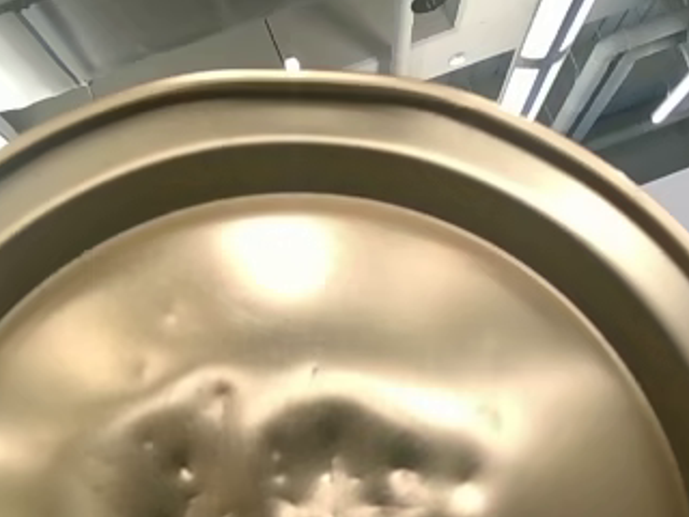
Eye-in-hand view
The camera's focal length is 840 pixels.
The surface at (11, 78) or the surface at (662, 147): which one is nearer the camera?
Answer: the surface at (11, 78)
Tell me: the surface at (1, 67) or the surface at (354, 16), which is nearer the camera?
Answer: the surface at (1, 67)
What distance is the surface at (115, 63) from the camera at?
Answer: 2.82 m
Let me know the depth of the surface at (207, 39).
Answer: 2.95 m
